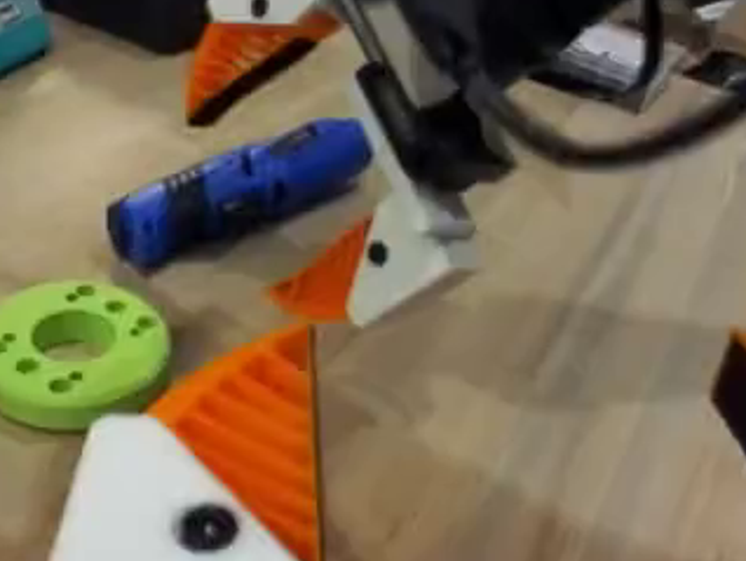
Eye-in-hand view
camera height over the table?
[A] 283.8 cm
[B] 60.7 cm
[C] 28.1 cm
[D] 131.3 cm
C
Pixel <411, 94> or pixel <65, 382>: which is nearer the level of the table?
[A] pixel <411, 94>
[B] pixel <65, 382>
B
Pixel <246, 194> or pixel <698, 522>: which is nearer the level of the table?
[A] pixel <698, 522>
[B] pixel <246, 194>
A
